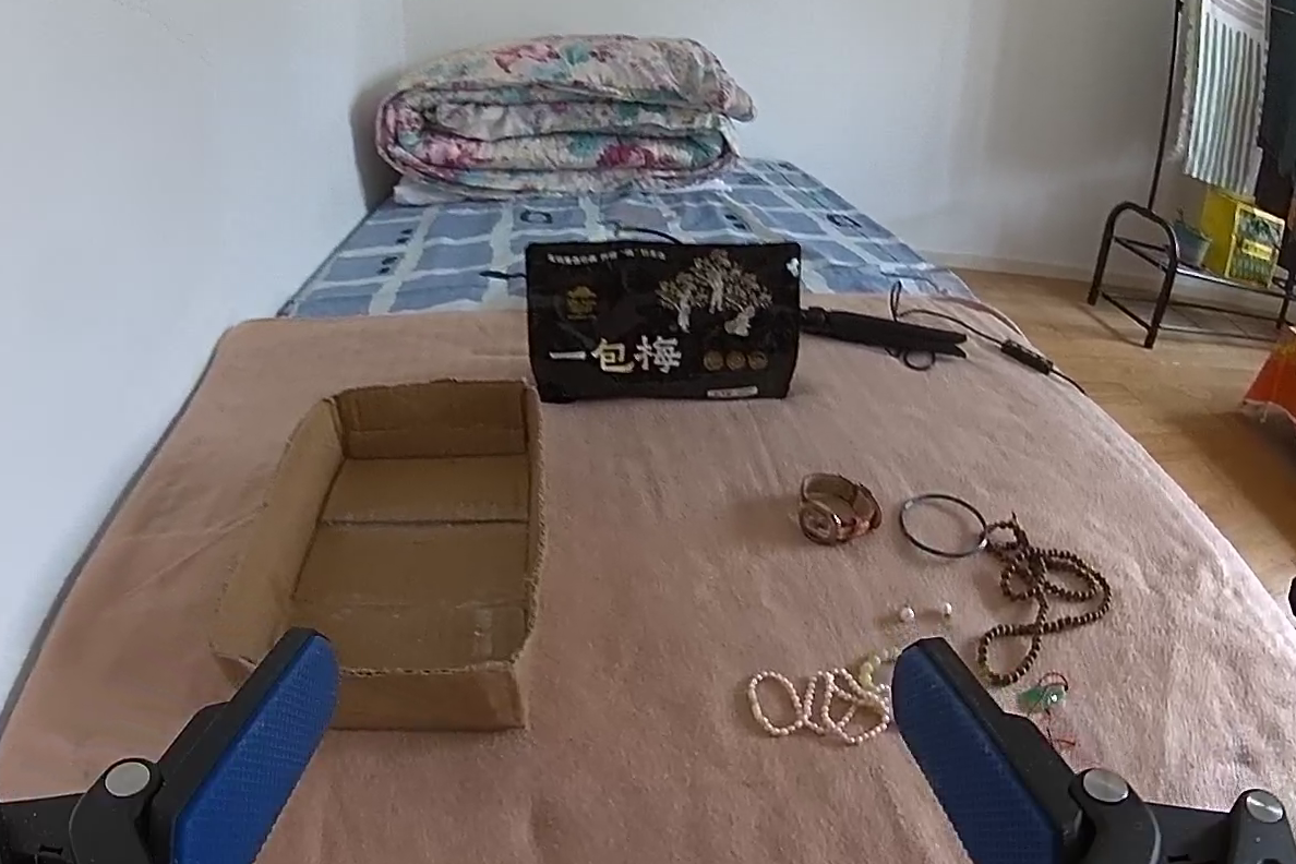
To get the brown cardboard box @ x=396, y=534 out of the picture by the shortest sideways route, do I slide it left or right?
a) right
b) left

b) left

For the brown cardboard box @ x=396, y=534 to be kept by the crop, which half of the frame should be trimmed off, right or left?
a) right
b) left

a) right

